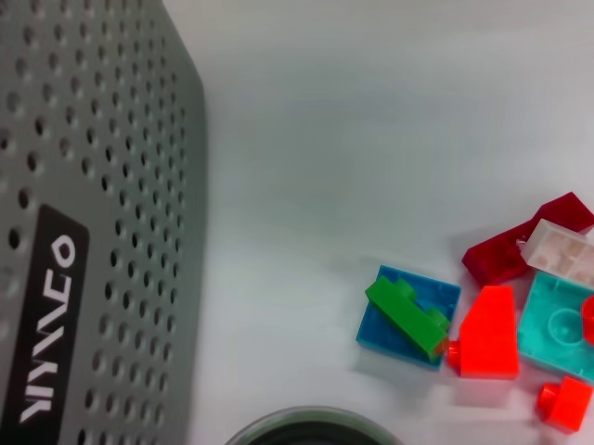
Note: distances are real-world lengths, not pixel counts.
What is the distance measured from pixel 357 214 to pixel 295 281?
0.039 metres

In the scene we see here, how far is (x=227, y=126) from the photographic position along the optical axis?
0.275 m

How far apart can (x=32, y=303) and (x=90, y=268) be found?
0.082ft

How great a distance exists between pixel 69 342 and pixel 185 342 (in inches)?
2.90

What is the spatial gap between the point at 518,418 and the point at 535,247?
6.0 centimetres

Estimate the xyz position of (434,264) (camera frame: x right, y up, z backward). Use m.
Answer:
(0.057, -0.015, -0.226)

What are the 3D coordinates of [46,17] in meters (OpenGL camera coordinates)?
(-0.064, 0.055, -0.151)

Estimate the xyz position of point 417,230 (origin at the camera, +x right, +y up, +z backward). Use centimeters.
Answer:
(5.2, -0.2, -23.3)

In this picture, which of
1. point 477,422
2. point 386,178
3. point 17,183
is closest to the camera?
point 17,183

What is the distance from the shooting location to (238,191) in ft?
0.850

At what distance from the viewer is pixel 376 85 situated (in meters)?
0.265

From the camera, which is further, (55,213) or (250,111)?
(250,111)

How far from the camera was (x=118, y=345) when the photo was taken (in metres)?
0.168

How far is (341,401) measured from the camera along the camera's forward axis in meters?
0.213

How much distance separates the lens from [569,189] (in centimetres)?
22.5

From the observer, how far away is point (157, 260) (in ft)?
0.648

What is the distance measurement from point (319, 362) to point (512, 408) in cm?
7.0

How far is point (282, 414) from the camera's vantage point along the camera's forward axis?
0.202 meters

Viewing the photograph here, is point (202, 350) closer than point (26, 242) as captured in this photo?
No

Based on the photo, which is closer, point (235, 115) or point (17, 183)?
point (17, 183)

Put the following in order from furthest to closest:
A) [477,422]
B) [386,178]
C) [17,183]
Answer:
[386,178] → [477,422] → [17,183]

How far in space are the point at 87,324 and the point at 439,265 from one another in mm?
134

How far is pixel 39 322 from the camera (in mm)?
136
